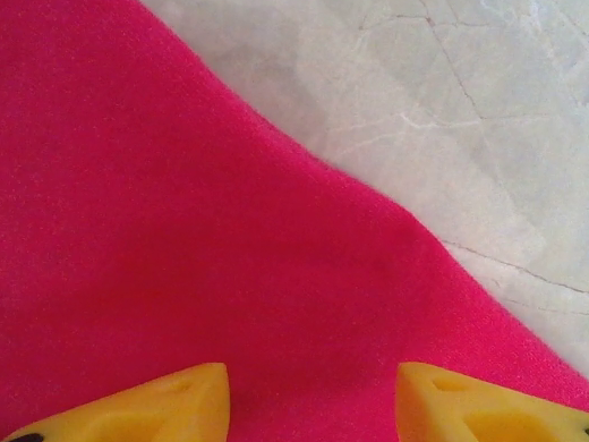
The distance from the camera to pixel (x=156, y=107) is 8.2 centimeters.
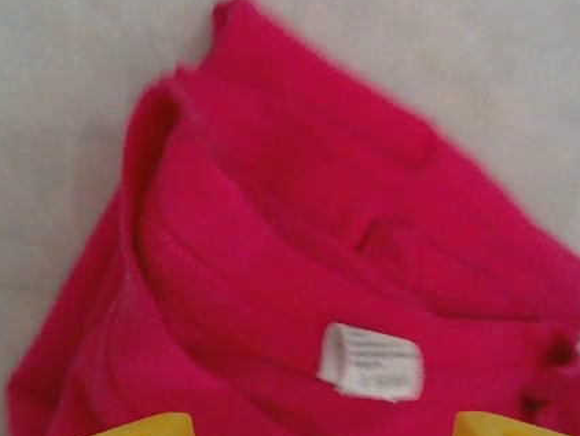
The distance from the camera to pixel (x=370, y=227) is 18.4 centimeters.
